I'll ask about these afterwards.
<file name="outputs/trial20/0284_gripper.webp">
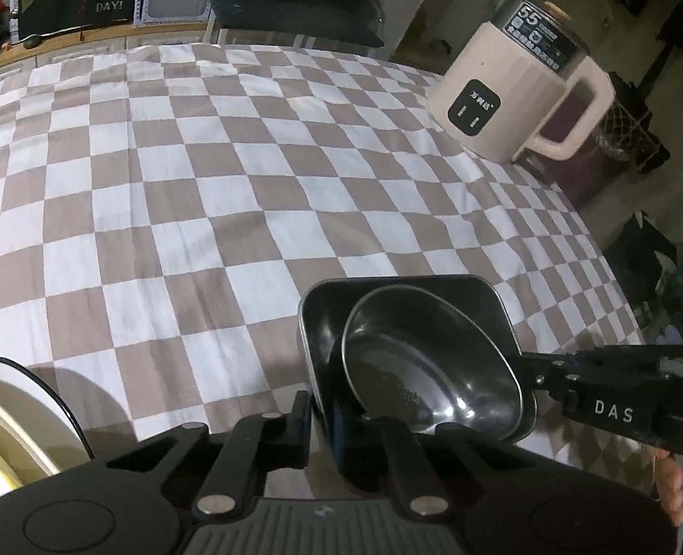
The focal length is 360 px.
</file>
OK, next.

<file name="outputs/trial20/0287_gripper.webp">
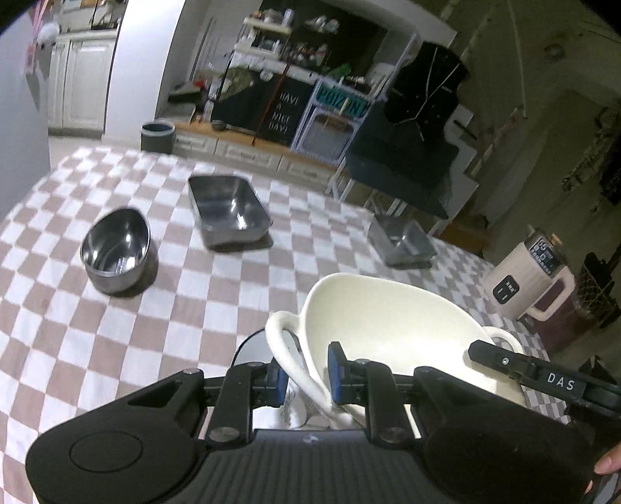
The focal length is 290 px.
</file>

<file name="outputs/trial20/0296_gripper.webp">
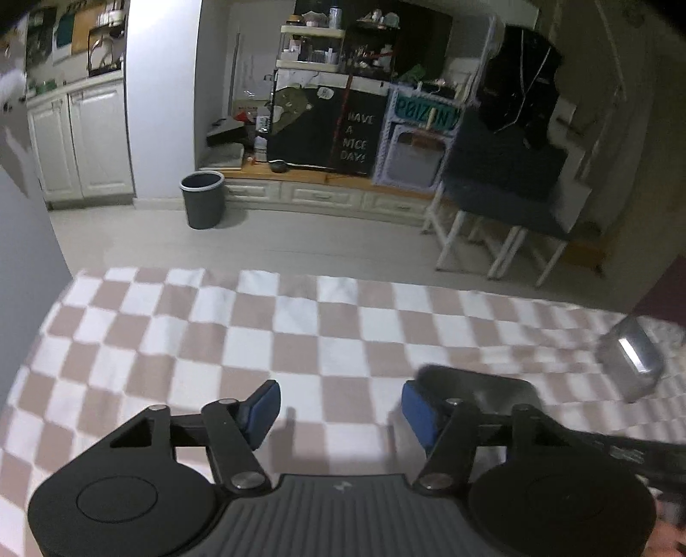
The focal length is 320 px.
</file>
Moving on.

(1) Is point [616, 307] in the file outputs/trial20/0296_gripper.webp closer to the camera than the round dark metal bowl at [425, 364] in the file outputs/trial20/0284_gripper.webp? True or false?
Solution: False
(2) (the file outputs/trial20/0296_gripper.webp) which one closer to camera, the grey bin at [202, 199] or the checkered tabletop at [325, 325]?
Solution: The checkered tabletop
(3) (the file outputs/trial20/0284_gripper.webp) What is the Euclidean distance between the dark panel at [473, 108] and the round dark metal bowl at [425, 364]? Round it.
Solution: 34cm
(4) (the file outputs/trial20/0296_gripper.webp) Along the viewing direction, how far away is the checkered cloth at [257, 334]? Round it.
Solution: 26cm
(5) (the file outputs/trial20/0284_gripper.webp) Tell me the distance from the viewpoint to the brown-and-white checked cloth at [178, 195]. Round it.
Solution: 23cm
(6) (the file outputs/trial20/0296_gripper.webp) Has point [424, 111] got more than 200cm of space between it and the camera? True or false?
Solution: False
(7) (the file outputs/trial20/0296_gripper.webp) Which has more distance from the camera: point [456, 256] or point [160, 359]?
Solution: Point [456, 256]
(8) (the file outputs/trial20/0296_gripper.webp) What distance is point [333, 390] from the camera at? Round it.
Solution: 24cm
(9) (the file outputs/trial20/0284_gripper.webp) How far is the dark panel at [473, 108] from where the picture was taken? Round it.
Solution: 39cm
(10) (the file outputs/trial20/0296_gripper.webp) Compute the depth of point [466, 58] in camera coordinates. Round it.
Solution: 130cm
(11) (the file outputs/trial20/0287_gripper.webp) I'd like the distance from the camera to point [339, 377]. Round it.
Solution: 10cm
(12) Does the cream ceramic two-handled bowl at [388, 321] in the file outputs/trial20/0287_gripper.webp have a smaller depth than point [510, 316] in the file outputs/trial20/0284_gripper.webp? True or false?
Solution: True
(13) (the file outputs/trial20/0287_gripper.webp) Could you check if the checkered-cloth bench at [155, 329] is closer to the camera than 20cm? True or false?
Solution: False
